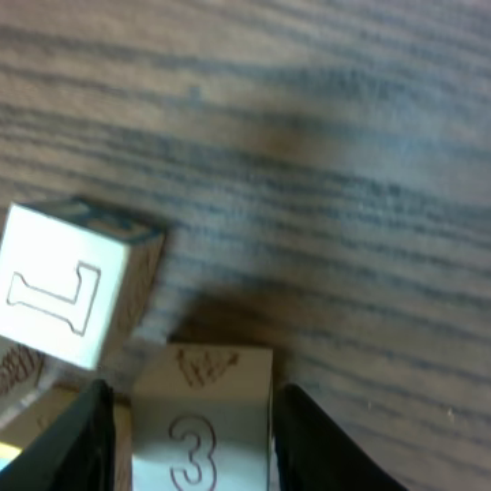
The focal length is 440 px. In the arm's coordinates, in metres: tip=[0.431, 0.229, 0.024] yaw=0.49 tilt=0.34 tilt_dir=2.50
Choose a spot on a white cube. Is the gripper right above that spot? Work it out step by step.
White cube: at (202, 388)
Going straight down, the gripper lands at: (205, 406)
Gap right in the picture ≈ -0.001 m
Gap up in the picture ≈ 0.004 m
Picture right, in the arm's axes = (cos(yaw), sin(yaw)) = (cos(0.49), sin(0.49)) = (0.882, 0.471)
Picture up, in the arm's axes = (-sin(yaw), cos(yaw)) = (-0.471, 0.882)
Move = gap right × picture right + gap up × picture up = -0.001 × (0.882, 0.471) + 0.004 × (-0.471, 0.882) = (-0.003, 0.003) m
New position = tip + move = (0.431, 0.229) + (-0.003, 0.003) = (0.428, 0.232) m
Distance to move = √((-0.003)² + 0.003²) = 0.004 m
Lined up (within 0.02 m)? 0.004 < 0.02, so yes
